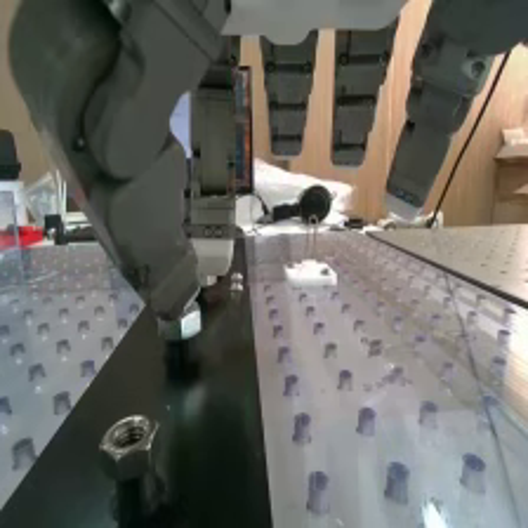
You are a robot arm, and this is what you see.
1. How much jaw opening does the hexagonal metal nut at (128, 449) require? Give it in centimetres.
1.3 cm.
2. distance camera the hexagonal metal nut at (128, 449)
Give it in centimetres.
7.6 cm.
